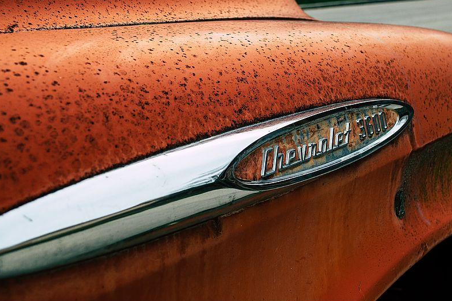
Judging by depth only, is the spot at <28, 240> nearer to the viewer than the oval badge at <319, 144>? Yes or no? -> yes
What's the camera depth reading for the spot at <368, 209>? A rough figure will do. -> 101 cm or so.
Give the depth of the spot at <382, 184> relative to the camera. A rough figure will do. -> The spot at <382, 184> sits about 102 cm away.
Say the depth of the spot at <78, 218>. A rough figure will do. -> Somewhere near 71 cm.
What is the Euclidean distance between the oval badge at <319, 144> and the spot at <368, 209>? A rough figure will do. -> It's about 16 cm.
